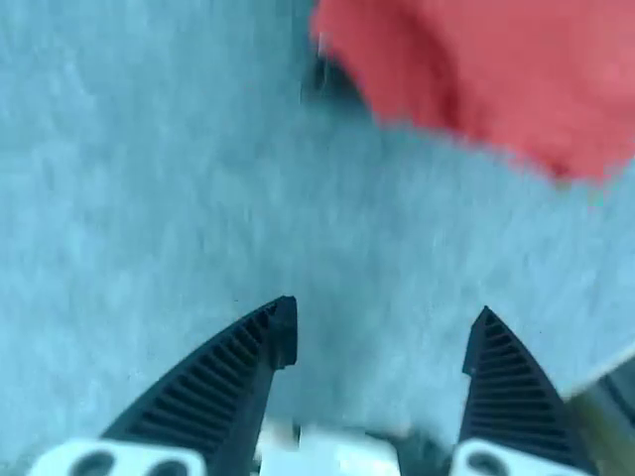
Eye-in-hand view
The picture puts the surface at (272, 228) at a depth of 22.9 cm.
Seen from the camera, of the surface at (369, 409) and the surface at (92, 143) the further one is the surface at (369, 409).
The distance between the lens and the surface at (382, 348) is 24.5 cm.
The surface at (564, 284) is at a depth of 23.4 cm.
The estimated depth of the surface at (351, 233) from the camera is 22.9 cm.
